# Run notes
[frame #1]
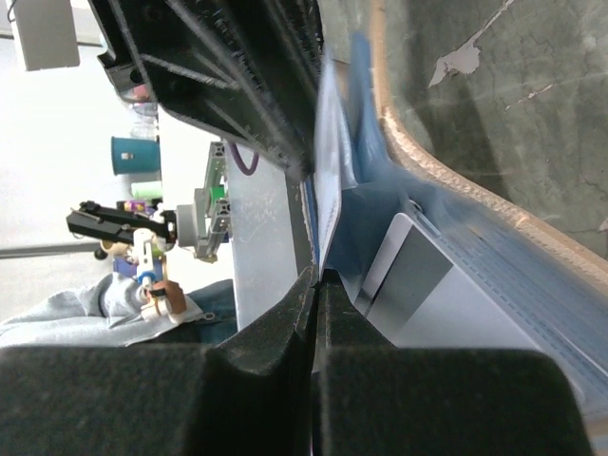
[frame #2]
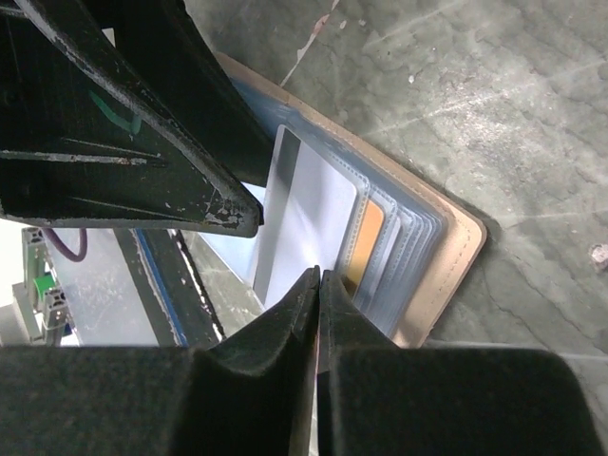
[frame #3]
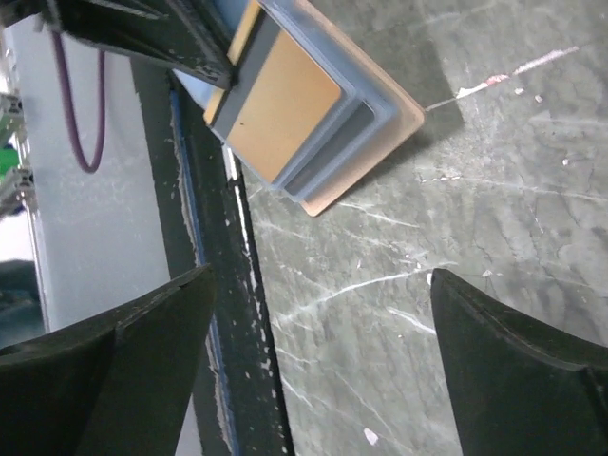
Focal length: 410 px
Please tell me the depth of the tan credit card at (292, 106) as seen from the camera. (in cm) Approximately 19.0 centimetres
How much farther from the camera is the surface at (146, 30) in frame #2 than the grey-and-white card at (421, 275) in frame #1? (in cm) 3.9 centimetres
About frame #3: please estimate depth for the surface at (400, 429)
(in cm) Approximately 22.7 centimetres
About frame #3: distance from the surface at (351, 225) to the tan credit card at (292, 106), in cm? Approximately 8.1 centimetres
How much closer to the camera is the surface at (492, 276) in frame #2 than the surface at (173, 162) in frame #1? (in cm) 240.2 centimetres
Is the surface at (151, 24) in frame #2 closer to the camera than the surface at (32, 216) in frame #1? Yes
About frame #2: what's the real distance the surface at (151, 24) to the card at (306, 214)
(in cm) Approximately 9.2 centimetres
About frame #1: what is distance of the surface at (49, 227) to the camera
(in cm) Approximately 259.0 centimetres
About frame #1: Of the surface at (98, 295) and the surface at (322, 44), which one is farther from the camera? The surface at (98, 295)
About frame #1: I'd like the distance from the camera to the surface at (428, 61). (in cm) Approximately 18.4 centimetres
